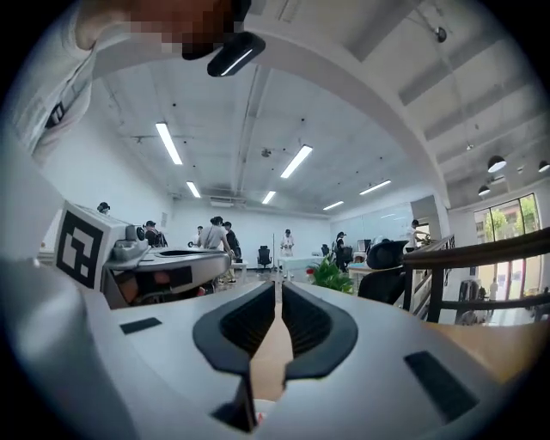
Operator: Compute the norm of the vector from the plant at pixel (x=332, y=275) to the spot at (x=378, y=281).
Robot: 0.30m
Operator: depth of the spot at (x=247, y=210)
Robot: 5.88m
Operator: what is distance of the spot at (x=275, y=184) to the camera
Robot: 5.39m
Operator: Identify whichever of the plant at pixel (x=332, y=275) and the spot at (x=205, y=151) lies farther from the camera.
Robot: The spot at (x=205, y=151)
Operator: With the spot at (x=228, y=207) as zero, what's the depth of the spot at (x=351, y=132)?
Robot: -2.99m
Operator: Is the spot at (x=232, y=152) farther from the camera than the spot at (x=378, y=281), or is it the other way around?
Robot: The spot at (x=232, y=152)
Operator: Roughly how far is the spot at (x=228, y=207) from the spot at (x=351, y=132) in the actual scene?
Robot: 5.28m
